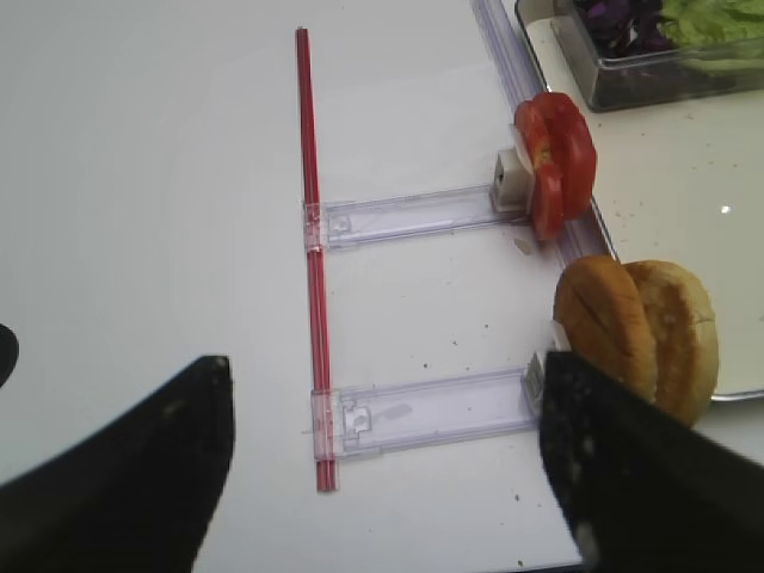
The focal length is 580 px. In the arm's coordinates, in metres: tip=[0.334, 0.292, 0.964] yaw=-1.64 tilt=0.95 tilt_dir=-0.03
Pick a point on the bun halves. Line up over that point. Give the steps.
Bun halves: pixel (639, 336)
Where the gripper would land: (403, 540)
Offset right in the image ≈ 0.105 m
Offset up in the image ≈ 0.066 m
Image right, in the arm's axes = (cos(yaw), sin(yaw)) = (cos(-1.64), sin(-1.64)) = (-0.069, -0.998)
Image up, in the arm's axes = (-sin(yaw), cos(yaw)) = (0.998, -0.069)
Move = offset right · image right + offset up · image up = 0.105 · (-0.069, -0.998) + 0.066 · (0.998, -0.069) = (0.059, -0.109) m
New position = tip + move = (0.334, 0.292) + (0.059, -0.109) = (0.393, 0.183) m
Distance to move = √(0.059² + (-0.109)²) = 0.124 m
Lined up before the move (within 0.02 m)? 0.124 ≥ 0.02, so no
